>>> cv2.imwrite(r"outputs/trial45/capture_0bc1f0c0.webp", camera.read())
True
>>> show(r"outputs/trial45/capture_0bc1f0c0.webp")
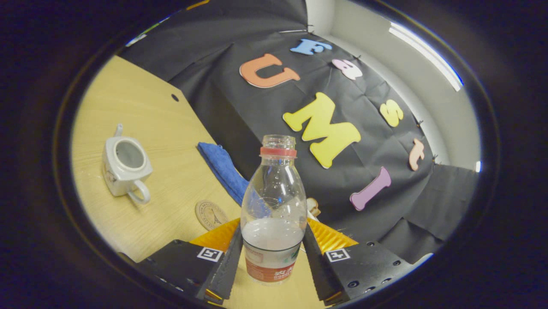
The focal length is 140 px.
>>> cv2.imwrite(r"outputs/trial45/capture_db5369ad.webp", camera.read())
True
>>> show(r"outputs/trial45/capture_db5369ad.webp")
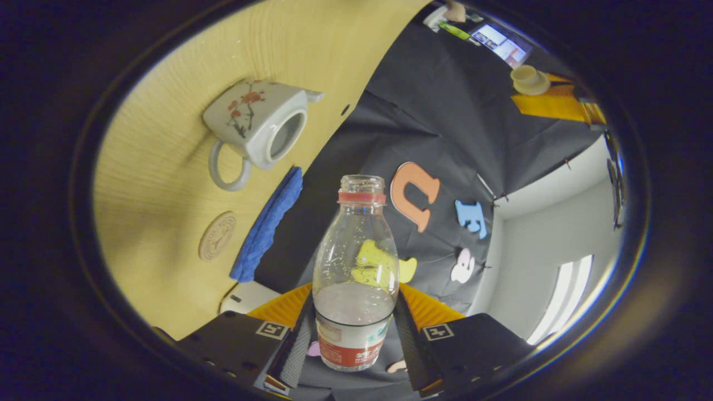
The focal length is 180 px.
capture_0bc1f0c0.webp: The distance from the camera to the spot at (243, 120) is 64.6 cm.
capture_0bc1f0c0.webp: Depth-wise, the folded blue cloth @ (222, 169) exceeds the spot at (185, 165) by 12.1 cm.
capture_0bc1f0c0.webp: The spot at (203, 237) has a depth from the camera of 8.1 cm.
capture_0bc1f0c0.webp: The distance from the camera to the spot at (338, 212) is 62.5 cm.
